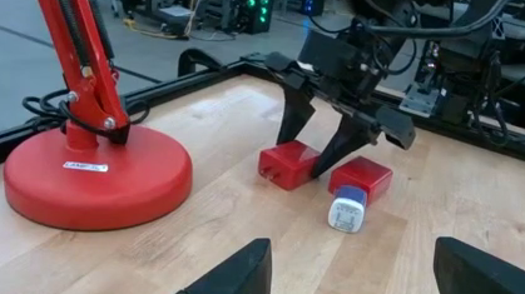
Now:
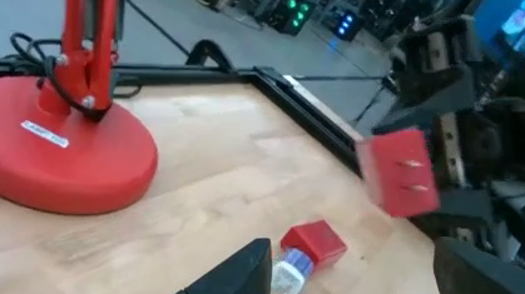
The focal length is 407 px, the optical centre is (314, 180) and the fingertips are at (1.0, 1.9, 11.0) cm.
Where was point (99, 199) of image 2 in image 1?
[153, 204]
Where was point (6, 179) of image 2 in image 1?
[71, 213]
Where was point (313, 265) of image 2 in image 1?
[367, 195]
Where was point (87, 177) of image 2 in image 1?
[134, 189]
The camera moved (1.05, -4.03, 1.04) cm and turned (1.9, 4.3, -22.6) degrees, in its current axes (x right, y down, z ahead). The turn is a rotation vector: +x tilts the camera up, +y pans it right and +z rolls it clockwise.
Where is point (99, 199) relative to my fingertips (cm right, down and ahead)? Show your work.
Match in image 1: (153, 204)
Lens distortion: small
Corrected for the turn = (153, 204) rotated by (-1.9, -4.3, 22.6) degrees = (118, 146)
Parallax in y = 146 - 199 = -53 px
Pixels from centre = 146 - 180 = -34 px
Depth = (focal length × move down - pixels from centre × move ahead) / parallax = (407 × (-4.03) - (-34) × 1.04) / (-53) = (-1640.21 - (-35.36)) / (-53) = -1604.85 / (-53) = 30.3 cm
Right of the camera = (x - centre x) × depth / focal length = (99 - 314) × 30.3 / 407 = -16.0 cm
Down from the camera = (y - centre y) × depth / focal length = (199 - 180) × 30.3 / 407 = 1.4 cm
From the fingertips = (right, down, depth) - fingertips = (-16.0, 1.4, 30.3) - (1.0, 1.9, 11.0) = (-17.0, -0.5, 19.3) cm
Is that point where the fingertips would close? no
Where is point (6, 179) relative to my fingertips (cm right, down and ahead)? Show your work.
Match in image 1: (71, 213)
Lens distortion: small
Corrected for the turn = (71, 213) rotated by (-1.9, -4.3, 22.6) degrees = (32, 121)
Parallax in y = 121 - 179 = -58 px
Pixels from centre = 121 - 180 = -59 px
Depth = (focal length × move down - pixels from centre × move ahead) / parallax = (407 × (-4.03) - (-59) × 1.04) / (-58) = (-1640.21 - (-61.36)) / (-58) = -1578.85 / (-58) = 27.2 cm
Right of the camera ≈ -20.8 cm
Down from the camera ≈ -0.1 cm
From the fingertips = (right, down, depth) - fingertips = (-20.8, -0.1, 27.2) - (1.0, 1.9, 11.0) = (-21.8, -2.0, 16.2) cm
Is that point where the fingertips would close? no
